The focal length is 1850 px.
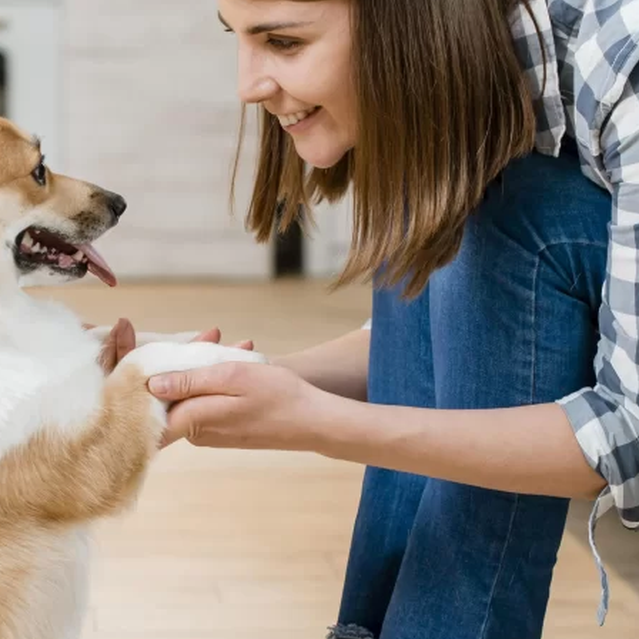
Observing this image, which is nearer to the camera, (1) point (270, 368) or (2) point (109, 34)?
(1) point (270, 368)

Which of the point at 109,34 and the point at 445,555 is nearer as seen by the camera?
the point at 445,555

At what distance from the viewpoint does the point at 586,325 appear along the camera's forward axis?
1416 millimetres

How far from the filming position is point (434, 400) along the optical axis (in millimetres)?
1519

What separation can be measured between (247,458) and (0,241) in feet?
6.21

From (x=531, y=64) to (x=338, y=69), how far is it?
0.14m

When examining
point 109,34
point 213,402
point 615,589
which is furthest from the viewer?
point 109,34

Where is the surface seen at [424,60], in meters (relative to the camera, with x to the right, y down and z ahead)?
(0.07, -0.18, 1.32)

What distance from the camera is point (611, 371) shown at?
1371 mm

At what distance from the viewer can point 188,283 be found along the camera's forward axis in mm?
5407

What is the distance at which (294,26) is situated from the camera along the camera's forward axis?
1.35 meters

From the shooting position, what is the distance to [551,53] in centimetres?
137

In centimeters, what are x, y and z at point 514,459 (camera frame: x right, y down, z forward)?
(14, 10, 134)

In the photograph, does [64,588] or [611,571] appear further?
[611,571]

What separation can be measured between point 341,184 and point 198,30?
3.90 m

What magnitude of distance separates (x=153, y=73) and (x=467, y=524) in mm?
4060

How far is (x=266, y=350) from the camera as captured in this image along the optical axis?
4159 millimetres

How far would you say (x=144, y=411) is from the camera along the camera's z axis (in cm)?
134

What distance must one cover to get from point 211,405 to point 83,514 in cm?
13

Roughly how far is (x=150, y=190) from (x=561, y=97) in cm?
404

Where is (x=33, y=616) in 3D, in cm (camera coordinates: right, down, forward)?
(-21, 22, 132)

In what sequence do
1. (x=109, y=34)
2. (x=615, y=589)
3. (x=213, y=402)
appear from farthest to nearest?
(x=109, y=34) → (x=615, y=589) → (x=213, y=402)

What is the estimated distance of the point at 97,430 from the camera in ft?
4.40
